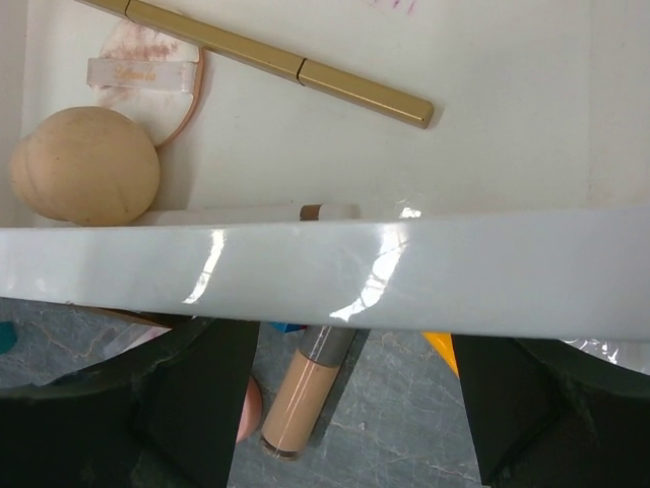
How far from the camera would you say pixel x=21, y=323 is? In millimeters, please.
It's roughly 471 mm from the lens.
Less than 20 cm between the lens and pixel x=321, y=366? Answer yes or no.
no
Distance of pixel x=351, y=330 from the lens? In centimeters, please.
Pixel x=351, y=330 sits about 28.1 cm away.
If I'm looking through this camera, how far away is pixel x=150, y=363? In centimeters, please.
Depth: 8.4 cm.
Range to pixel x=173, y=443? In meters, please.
Approximately 0.082 m.
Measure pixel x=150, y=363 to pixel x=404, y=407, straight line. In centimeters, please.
Just about 22.5 cm.
